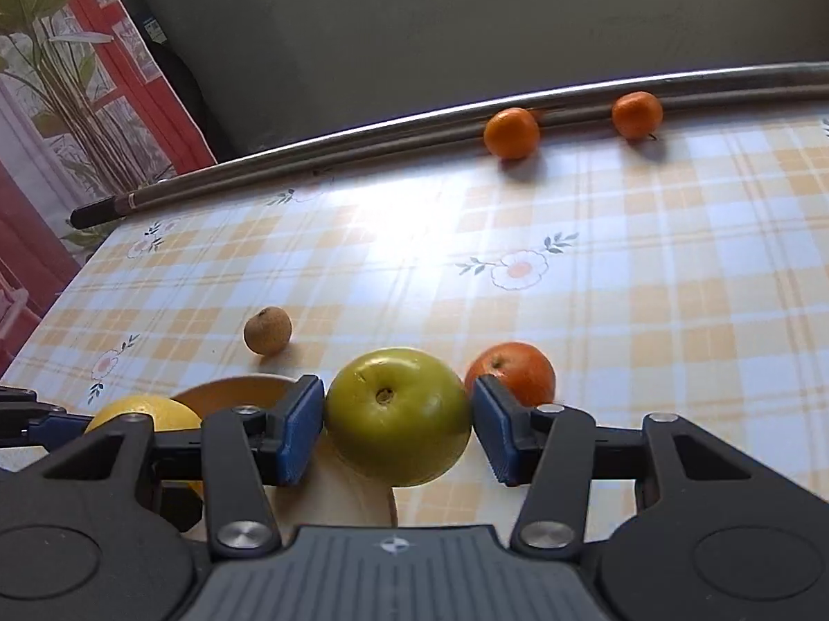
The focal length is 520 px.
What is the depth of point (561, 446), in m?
0.082
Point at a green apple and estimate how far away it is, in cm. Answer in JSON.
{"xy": [399, 415], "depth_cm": 12.7}
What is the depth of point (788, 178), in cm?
22.8
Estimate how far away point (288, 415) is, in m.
0.107
